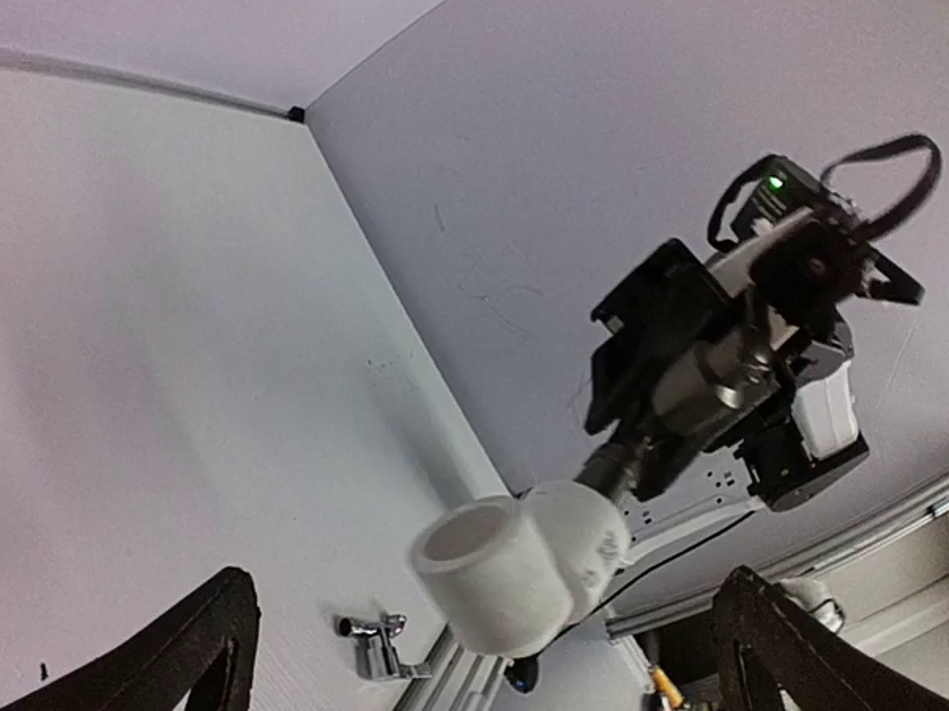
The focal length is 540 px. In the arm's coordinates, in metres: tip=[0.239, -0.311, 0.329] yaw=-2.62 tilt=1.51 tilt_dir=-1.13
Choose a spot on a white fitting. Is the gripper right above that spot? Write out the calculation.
White fitting: at (484, 566)
Spot straight below the gripper: (62, 693)
Gap right in the picture ≈ 0.012 m
Gap up in the picture ≈ 0.019 m
Picture right, in the arm's axes = (cos(yaw), sin(yaw)) = (cos(-2.62), sin(-2.62)) = (-0.867, -0.498)
Picture up, in the arm's axes = (-sin(yaw), cos(yaw)) = (0.498, -0.867)
Move = gap right · picture right + gap up · picture up = 0.012 · (-0.867, -0.498) + 0.019 · (0.498, -0.867) = (-0.001, -0.022) m
Goal = tip + move = (0.239, -0.311) + (-0.001, -0.022) = (0.238, -0.333) m
Distance to move = √((-0.001)² + (-0.022)²) = 0.022 m
Lined up (within 0.02 m)? 0.022 ≥ 0.02, so no
